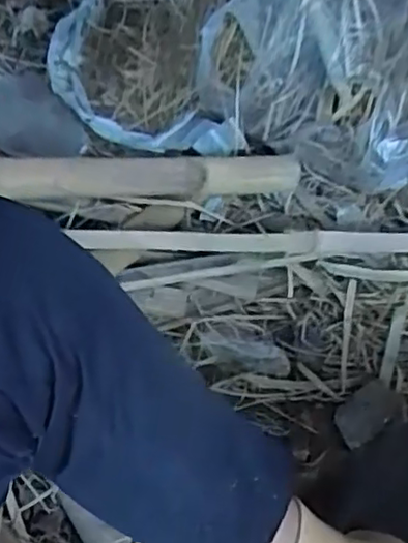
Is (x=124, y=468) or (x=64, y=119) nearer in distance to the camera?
(x=124, y=468)

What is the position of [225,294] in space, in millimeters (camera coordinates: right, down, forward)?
(23, 27, 760)

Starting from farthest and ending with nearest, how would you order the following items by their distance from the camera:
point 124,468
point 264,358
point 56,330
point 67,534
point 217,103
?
point 217,103, point 264,358, point 67,534, point 124,468, point 56,330

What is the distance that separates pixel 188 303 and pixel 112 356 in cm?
34.8

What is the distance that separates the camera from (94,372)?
1.278 ft

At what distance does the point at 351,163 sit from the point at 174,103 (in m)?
0.233

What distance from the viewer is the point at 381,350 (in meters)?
0.789

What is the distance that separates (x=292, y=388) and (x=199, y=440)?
32.1 cm

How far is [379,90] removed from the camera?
802 millimetres

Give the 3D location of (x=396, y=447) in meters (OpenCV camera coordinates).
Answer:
(0.189, 0.175, 0.668)

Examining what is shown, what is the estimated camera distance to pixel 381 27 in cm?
81.0

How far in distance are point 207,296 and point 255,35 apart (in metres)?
0.324

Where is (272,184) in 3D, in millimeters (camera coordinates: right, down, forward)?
(81, -102, 860)

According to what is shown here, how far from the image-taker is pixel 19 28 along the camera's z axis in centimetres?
104.6

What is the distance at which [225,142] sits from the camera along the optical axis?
886 millimetres

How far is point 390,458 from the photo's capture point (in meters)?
0.665

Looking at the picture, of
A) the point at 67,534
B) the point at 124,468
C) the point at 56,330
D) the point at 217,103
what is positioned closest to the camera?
the point at 56,330

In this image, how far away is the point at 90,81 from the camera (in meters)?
0.999

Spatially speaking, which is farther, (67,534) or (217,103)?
(217,103)

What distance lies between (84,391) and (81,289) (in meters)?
0.060

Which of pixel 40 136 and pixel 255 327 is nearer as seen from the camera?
pixel 255 327

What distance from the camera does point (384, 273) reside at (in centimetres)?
81.9

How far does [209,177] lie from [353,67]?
0.192m
